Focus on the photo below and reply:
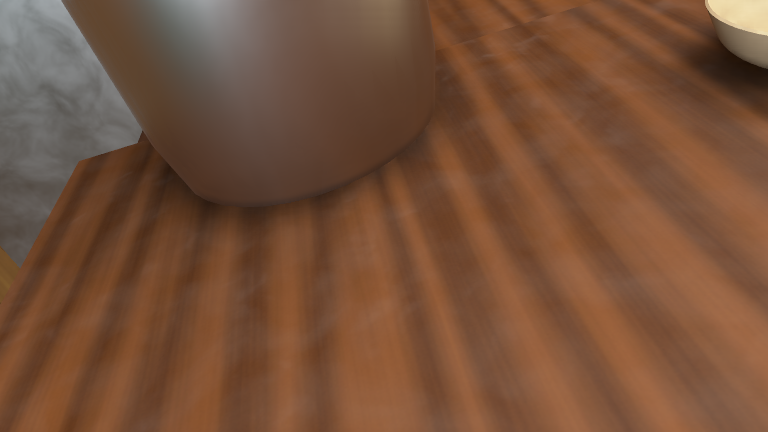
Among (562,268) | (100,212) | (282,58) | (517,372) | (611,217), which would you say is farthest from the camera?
(100,212)

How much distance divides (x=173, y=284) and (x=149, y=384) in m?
0.091

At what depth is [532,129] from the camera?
464 mm

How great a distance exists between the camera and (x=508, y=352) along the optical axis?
0.300 m

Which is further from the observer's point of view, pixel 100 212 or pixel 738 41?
pixel 100 212

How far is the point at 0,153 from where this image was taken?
0.847 m

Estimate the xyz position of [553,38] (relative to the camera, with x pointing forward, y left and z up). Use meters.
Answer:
(0.590, -0.177, 0.186)

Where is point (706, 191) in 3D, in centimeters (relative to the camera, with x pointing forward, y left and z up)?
(35.8, -20.4, 1.6)

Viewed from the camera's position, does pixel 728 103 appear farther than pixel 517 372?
Yes

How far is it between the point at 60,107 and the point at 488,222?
28.22 inches

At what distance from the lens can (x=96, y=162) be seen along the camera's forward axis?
62.9 centimetres

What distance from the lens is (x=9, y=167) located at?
86.2 cm

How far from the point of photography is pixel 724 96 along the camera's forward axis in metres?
0.434

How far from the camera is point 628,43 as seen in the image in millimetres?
540

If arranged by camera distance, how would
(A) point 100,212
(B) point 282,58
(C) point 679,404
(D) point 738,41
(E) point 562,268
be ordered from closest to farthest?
(C) point 679,404 < (E) point 562,268 < (B) point 282,58 < (D) point 738,41 < (A) point 100,212

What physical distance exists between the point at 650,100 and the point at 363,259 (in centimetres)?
26.8

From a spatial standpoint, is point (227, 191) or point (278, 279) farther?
point (227, 191)

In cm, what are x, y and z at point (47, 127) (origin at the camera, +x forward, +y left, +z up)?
(83.7, 49.9, 13.1)

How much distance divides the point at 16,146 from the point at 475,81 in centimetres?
70.3

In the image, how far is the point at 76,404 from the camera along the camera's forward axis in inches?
13.66

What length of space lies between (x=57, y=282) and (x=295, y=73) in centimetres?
26.3

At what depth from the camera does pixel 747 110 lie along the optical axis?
1.354 ft

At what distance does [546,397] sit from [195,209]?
343 millimetres
